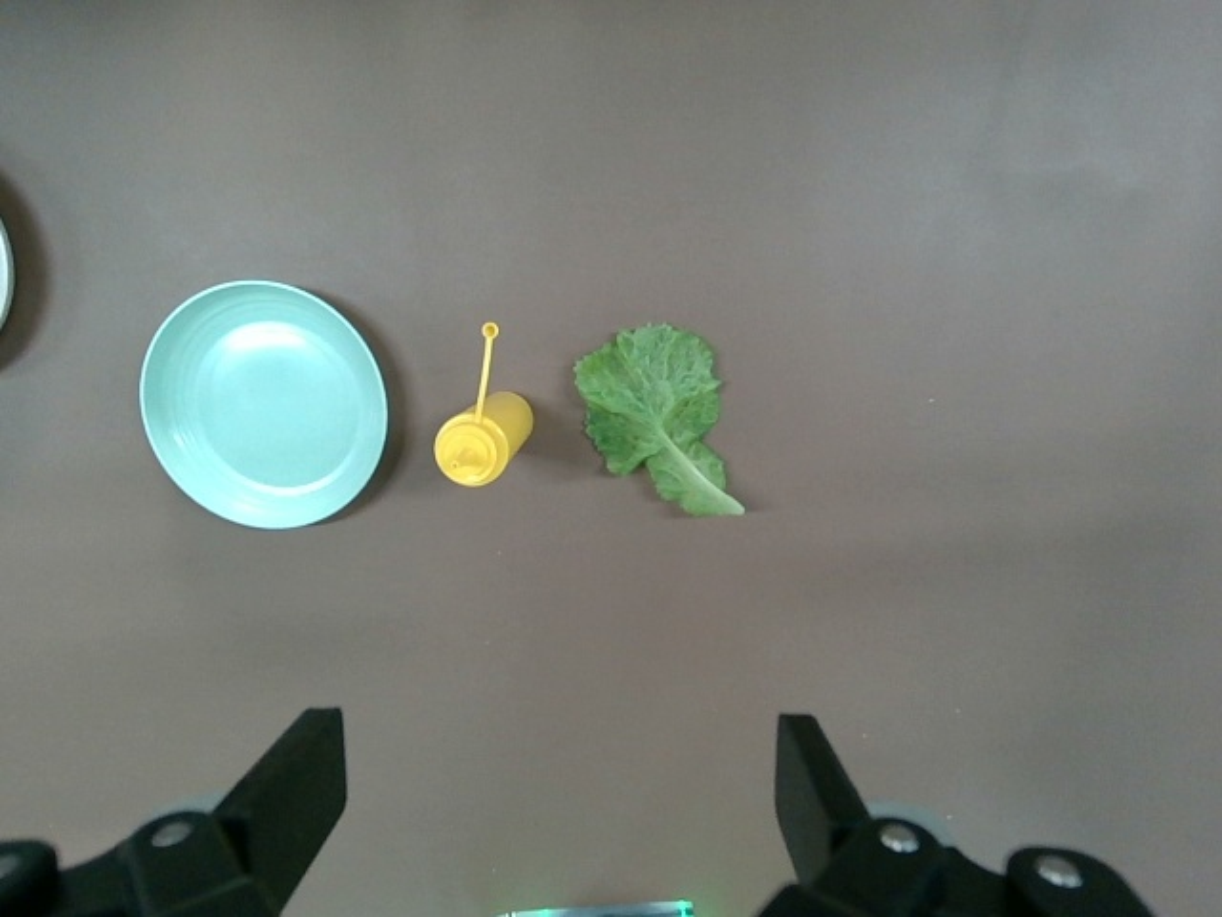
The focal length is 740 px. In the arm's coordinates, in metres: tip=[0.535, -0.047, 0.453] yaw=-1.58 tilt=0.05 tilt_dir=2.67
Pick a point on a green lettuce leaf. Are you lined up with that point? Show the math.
Green lettuce leaf: at (646, 386)
Spot straight below the gripper: (609, 445)
Error right in the image ≈ 0.030 m
Error up in the image ≈ 0.048 m
Image right, in the arm's axes = (cos(yaw), sin(yaw)) = (cos(-1.58), sin(-1.58)) = (-0.009, -1.000)
Image up, in the arm's axes = (-sin(yaw), cos(yaw)) = (1.000, -0.009)
Move = error right * image right + error up * image up = 0.030 * (-0.009, -1.000) + 0.048 * (1.000, -0.009) = (0.048, -0.030) m
New position = tip + move = (0.535, -0.047) + (0.048, -0.030) = (0.583, -0.077) m
Length of the move = sqrt(0.048^2 + (-0.030)^2) = 0.057 m
Lined up (within 0.02 m)? 0.057 >= 0.02, so no
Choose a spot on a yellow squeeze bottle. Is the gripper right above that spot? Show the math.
Yellow squeeze bottle: at (482, 438)
Spot straight below the gripper: (609, 445)
Error right in the image ≈ -0.076 m
Error up in the image ≈ 0.026 m
Image right, in the arm's axes = (cos(yaw), sin(yaw)) = (cos(-1.58), sin(-1.58)) = (-0.009, -1.000)
Image up, in the arm's axes = (-sin(yaw), cos(yaw)) = (1.000, -0.009)
Move = error right * image right + error up * image up = -0.076 * (-0.009, -1.000) + 0.026 * (1.000, -0.009) = (0.027, 0.076) m
New position = tip + move = (0.535, -0.047) + (0.027, 0.076) = (0.562, 0.029) m
Length of the move = sqrt(0.027^2 + 0.076^2) = 0.081 m
Lined up (within 0.02 m)? 0.081 >= 0.02, so no
